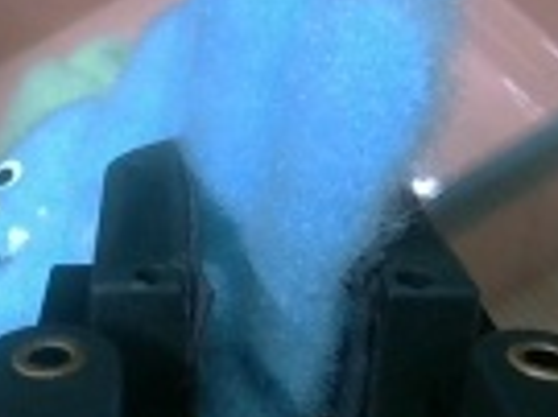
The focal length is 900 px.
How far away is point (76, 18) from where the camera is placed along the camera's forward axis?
330 mm

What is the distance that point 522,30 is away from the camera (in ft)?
0.98

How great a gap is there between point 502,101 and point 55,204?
0.678ft

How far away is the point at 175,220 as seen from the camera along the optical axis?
8.3 centimetres

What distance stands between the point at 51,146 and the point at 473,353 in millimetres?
62

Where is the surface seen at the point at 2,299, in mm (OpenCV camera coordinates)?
(-32, 11, 102)

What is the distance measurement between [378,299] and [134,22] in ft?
0.88

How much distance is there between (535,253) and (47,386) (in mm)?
198

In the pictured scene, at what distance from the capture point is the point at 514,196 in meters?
0.19

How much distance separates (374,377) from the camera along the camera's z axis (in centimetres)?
7.9

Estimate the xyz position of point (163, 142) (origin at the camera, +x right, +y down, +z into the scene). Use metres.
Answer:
(-0.013, -0.007, 0.099)

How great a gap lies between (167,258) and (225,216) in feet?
0.05

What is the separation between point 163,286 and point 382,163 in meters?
0.03

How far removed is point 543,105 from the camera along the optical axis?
0.937 feet

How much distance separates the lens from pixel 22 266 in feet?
0.34

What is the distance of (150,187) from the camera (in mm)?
89

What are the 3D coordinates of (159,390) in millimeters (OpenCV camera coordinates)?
(-10, 15, 74)

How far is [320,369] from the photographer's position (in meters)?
0.09
